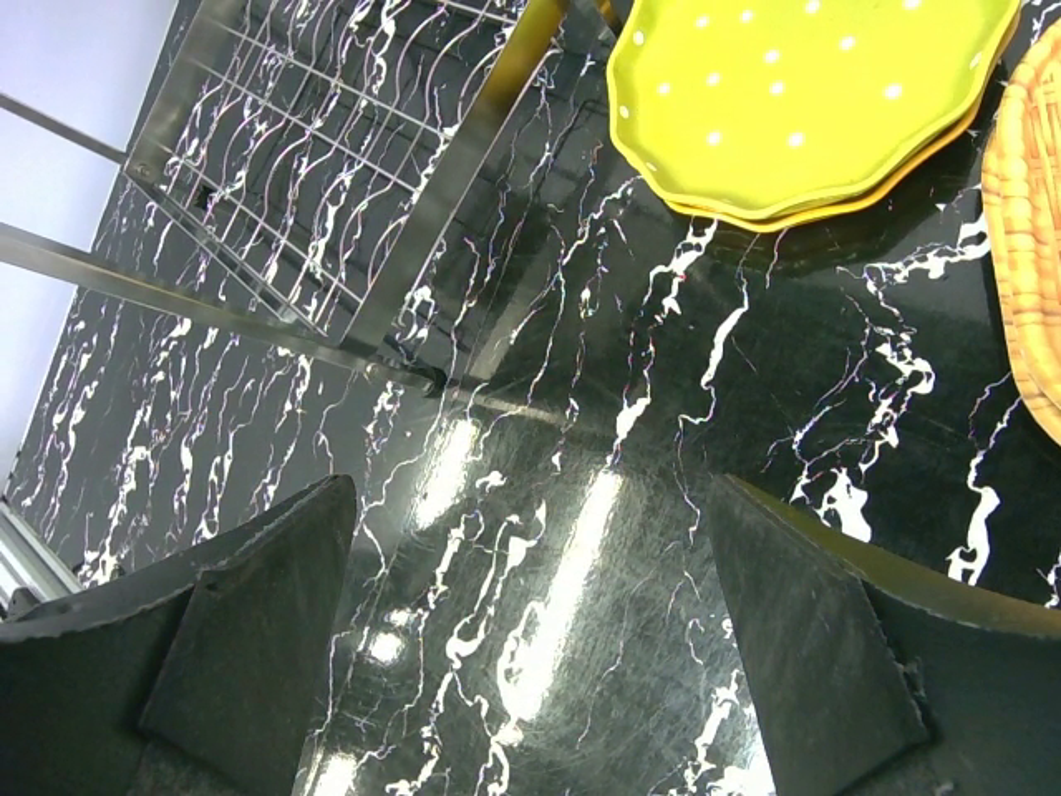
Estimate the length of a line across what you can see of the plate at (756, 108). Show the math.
True size ≈ 17.6 cm
Edge pixels: (610, 110), (967, 110)
Size in pixels = 967 − 610 = 357 px
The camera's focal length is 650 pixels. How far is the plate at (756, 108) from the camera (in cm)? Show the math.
Distance from the camera = focal length × true size / size in pixels = 650 × 17.6 / 357 = 32.0 cm
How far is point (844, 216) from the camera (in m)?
0.338
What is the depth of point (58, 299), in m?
0.782
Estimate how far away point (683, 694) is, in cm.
34.1
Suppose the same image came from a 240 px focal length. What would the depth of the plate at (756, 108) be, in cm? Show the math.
Distance from the camera = focal length × true size / size in pixels = 240 × 17.6 / 357 = 11.8 cm
